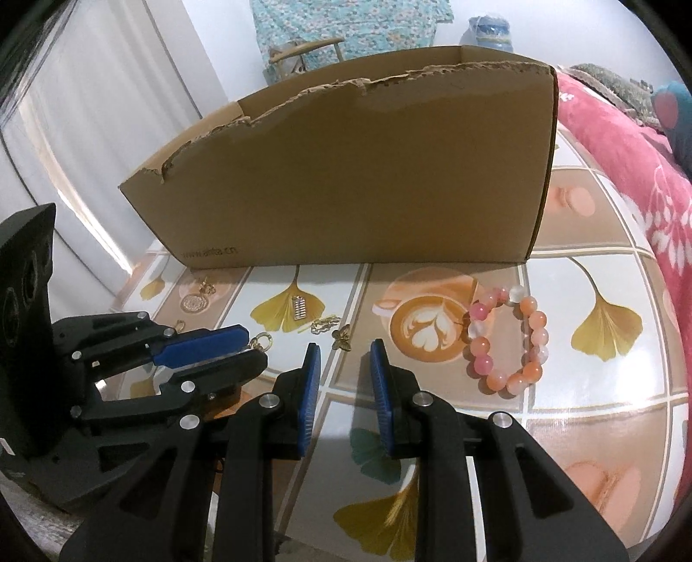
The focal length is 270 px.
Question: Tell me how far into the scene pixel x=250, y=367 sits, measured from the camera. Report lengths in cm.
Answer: Roughly 13.1 cm from the viewpoint.

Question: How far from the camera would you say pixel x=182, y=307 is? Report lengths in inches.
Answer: The camera is 8.0 in from pixel x=182, y=307.

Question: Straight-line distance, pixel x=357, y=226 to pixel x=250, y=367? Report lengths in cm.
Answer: About 9.6 cm, straight-line.

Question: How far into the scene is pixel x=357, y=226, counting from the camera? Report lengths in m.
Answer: Pixel x=357, y=226 sits about 0.146 m away.

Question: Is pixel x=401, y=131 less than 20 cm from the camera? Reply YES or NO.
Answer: YES

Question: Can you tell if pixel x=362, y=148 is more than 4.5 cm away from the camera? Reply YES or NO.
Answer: YES

